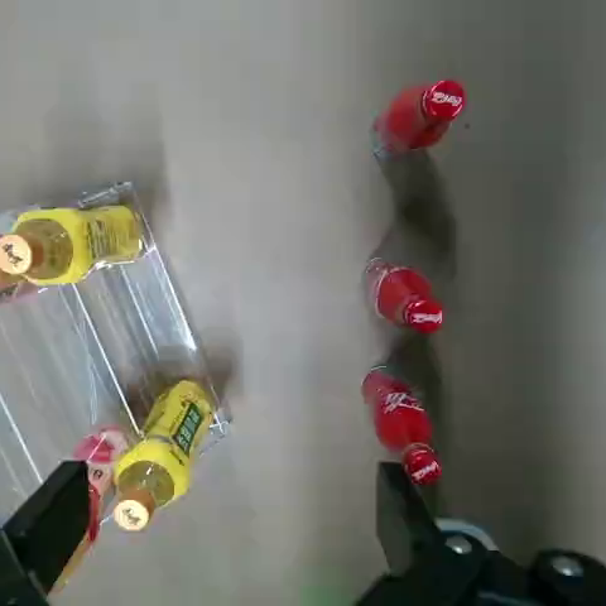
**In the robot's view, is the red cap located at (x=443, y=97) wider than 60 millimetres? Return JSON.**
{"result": false}

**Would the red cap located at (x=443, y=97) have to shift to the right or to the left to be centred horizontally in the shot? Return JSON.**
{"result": "left"}

